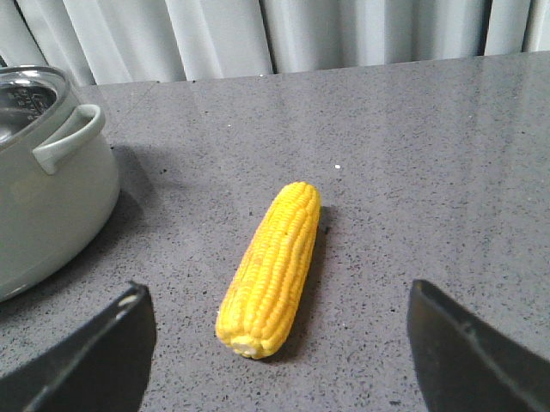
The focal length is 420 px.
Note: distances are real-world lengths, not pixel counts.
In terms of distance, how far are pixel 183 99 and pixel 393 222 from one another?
408 millimetres

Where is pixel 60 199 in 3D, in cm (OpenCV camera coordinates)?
(-18.5, 0.2, 35.9)

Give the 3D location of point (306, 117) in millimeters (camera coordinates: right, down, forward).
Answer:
(36, -103, 541)

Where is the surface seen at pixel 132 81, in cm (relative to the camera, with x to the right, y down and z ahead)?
(-25.2, -20.1, 73.3)

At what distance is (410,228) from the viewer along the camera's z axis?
0.361 meters

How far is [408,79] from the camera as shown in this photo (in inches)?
22.37

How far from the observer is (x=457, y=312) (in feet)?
0.279

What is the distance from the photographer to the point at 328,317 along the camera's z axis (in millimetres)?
309

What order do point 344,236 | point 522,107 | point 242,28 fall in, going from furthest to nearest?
1. point 242,28
2. point 522,107
3. point 344,236

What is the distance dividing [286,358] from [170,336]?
0.093 m

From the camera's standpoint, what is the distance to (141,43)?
68.5cm

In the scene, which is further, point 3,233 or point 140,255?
point 140,255

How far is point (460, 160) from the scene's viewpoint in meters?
0.417

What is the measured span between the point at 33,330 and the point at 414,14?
58.6 cm

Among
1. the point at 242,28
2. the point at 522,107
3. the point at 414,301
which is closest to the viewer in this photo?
the point at 414,301

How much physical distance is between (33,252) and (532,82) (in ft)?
1.827

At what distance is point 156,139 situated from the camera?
0.567 meters

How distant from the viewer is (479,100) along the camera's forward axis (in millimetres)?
494

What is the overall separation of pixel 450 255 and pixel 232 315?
0.586 feet

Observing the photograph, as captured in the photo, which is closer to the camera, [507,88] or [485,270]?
[485,270]

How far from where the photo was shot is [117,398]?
0.275 ft

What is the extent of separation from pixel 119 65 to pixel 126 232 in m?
0.406

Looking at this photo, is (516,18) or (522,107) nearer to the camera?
(522,107)
